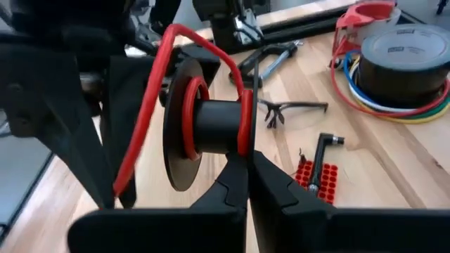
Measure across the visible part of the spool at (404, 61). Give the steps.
Real span ≈ 12.3 cm
Edges: (401, 107), (407, 25)
Apparent span = √((407 − 401)² + (107 − 25)²) = 82 px
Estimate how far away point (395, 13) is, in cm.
42.1
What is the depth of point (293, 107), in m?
0.370
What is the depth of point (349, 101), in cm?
35.0
